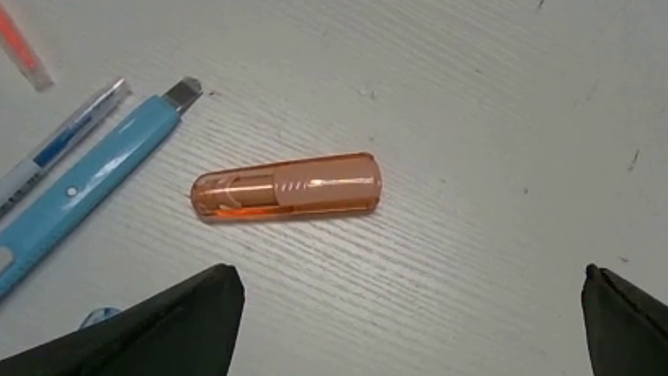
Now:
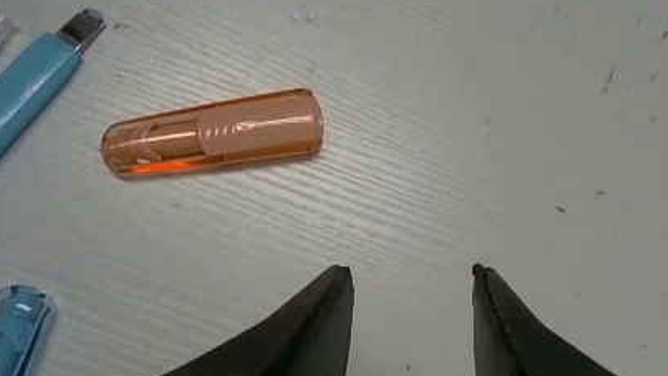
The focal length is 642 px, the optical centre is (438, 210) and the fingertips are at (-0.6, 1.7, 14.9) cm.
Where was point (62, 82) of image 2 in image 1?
[163, 137]
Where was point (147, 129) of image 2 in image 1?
[231, 181]
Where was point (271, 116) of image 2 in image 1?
[338, 175]
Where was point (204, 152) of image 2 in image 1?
[278, 203]
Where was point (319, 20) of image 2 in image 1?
[381, 97]
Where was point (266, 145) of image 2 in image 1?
[331, 199]
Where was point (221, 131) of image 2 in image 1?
[294, 185]
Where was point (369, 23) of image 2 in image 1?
[425, 101]
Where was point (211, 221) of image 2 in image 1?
[278, 264]
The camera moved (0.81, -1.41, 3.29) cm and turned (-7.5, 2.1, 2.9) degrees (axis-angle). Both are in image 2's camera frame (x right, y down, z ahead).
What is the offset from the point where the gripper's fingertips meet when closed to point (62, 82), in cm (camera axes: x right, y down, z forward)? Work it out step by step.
Match in image 1: (163, 137)
Lens distortion: small
Without the rotation = (163, 137) rotated by (7.5, -2.1, -2.9) degrees = (122, 63)
Disparity in x = 122 − 62 = 60 px
Pixels from centre = 122 − 438 = -316 px
Depth = (focal length × move right − pixels from centre × move ahead) / disparity = (642 × 0.81 − (-316) × 3.29) / 60 = (520.02 − (-1039.64)) / 60 = 1559.66 / 60 = 26.0 cm
Right of the camera ≈ -15.4 cm
Down from the camera ≈ -5.3 cm
Offset = (right, down, depth) − fingertips = (-15.4, -5.3, 26.0) − (-0.6, 1.7, 14.9) = (-14.8, -7.0, 11.1) cm
Between the fingers? no
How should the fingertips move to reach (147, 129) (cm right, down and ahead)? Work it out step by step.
Match in image 1: (231, 181)
Lens distortion: small
Without the rotation = (231, 181) rotated by (7.5, -2.1, -2.9) degrees = (198, 106)
Disparity in x = 198 − 147 = 51 px
Pixels from centre = 198 − 438 = -240 px
Depth = (focal length × move right − pixels from centre × move ahead) / disparity = (642 × 0.81 − (-240) × 3.29) / 51 = (520.02 − (-789.6)) / 51 = 1309.62 / 51 = 25.7 cm
Right of the camera = (x − centre x) × depth / focal length = (147 − 438) × 25.7 / 642 = -11.6 cm
Down from the camera = (y − centre y) × depth / focal length = (129 − 210) × 25.7 / 642 = -3.2 cm
Offset = (right, down, depth) − fingertips = (-11.6, -3.2, 25.7) − (-0.6, 1.7, 14.9) = (-11.0, -4.9, 10.8) cm
Between the fingers? no
